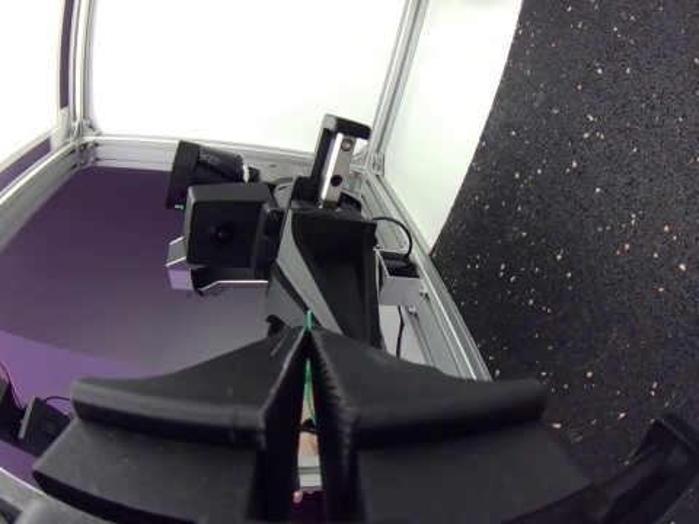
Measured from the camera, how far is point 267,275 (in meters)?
0.20

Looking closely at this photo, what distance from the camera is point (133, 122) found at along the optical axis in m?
0.62

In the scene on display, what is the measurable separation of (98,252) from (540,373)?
1.83 metres

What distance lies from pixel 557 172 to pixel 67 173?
36.12 inches

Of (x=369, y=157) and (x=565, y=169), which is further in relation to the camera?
(x=369, y=157)

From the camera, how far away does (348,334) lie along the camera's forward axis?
132 mm

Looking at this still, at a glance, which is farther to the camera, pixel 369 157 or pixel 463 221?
pixel 369 157

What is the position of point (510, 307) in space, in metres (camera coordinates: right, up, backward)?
(0.182, -0.053, -0.340)

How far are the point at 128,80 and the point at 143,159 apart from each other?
0.20 meters

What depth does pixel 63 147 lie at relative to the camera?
1.666 feet

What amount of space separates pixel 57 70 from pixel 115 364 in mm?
1178

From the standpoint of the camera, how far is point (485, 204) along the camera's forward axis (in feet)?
1.30

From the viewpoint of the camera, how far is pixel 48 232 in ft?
4.21

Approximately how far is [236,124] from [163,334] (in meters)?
1.03

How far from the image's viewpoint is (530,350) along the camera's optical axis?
301 millimetres

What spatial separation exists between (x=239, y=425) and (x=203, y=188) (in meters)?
0.18

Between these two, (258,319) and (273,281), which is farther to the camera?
(258,319)

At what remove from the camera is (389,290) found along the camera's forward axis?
1.602 feet

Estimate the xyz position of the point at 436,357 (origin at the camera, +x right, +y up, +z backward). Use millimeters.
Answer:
(121, -131, -434)

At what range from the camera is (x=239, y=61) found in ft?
1.98

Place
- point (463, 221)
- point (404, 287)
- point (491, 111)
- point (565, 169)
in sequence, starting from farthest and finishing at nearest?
point (404, 287), point (463, 221), point (491, 111), point (565, 169)

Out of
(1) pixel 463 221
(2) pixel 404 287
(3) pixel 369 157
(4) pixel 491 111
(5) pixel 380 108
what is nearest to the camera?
(4) pixel 491 111

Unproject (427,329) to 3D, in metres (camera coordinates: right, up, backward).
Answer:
(0.114, -0.098, -0.467)
